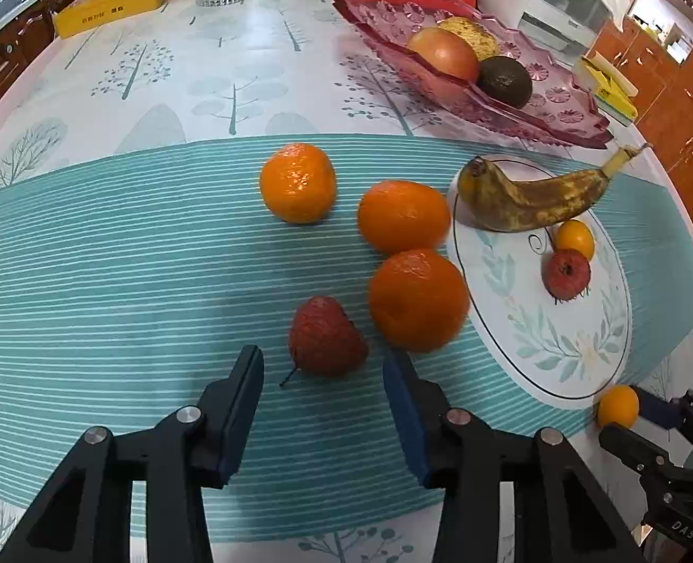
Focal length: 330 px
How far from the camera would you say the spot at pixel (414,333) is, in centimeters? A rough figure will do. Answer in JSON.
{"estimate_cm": 13}
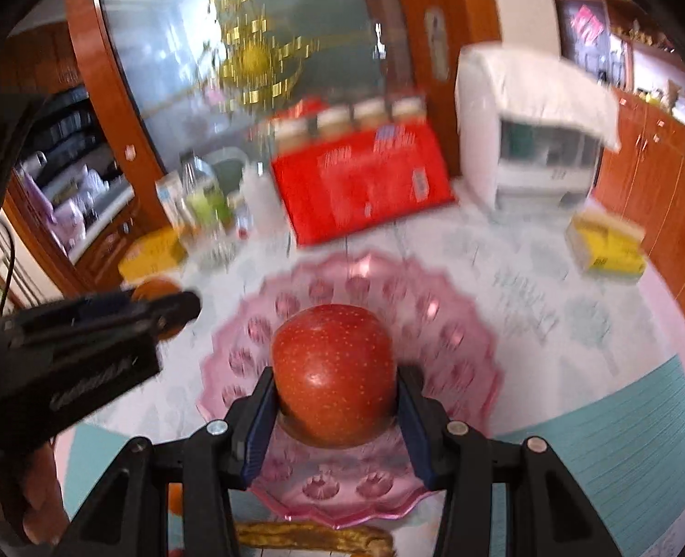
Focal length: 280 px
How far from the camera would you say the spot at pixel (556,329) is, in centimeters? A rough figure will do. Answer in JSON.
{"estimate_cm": 27}
